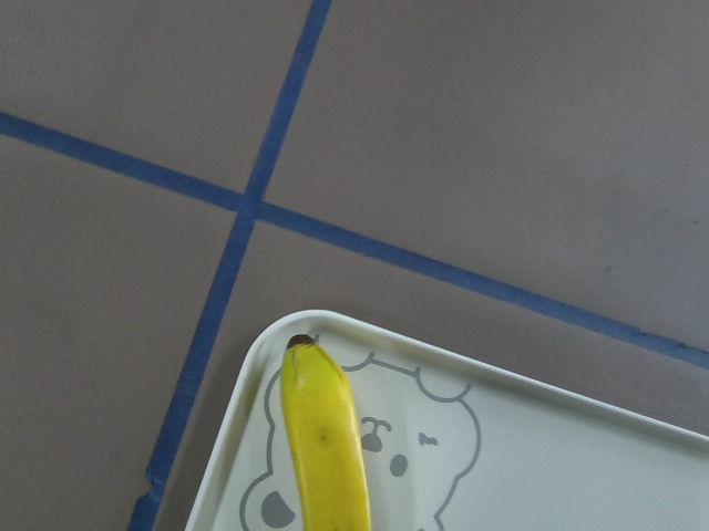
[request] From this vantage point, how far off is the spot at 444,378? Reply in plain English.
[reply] About 26.5 cm from the camera.
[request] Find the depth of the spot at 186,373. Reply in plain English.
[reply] I'd estimate 23.9 cm.
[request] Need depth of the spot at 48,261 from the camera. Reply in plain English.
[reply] 23.3 cm, roughly.
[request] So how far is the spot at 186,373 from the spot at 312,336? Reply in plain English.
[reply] Best guess: 6.1 cm.
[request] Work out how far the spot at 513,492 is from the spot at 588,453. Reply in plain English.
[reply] That's roughly 4.9 cm.
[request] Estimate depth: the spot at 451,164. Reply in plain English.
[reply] About 28.6 cm.
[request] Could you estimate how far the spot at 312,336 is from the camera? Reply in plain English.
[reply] 25.3 cm, roughly.
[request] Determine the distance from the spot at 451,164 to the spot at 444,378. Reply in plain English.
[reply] Best guess: 11.7 cm.
